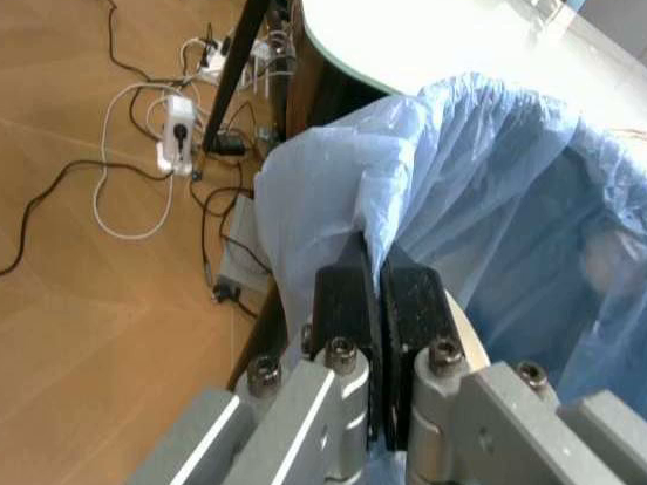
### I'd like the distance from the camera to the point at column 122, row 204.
39.4 inches

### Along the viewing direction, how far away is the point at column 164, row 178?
43.4 inches

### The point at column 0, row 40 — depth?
43.2 inches

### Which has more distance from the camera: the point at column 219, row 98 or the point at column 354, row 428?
the point at column 219, row 98

